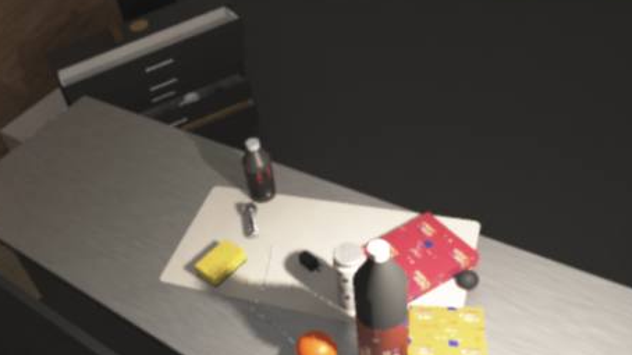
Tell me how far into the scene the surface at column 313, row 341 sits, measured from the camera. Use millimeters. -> 1183 millimetres.
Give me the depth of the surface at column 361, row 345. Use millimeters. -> 1159 millimetres.
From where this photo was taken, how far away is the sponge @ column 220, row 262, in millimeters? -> 1400 millimetres.
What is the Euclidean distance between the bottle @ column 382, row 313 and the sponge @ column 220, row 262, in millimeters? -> 462 millimetres.
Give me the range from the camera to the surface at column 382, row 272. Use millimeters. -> 1029 millimetres.
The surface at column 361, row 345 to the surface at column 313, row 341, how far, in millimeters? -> 86 millimetres.
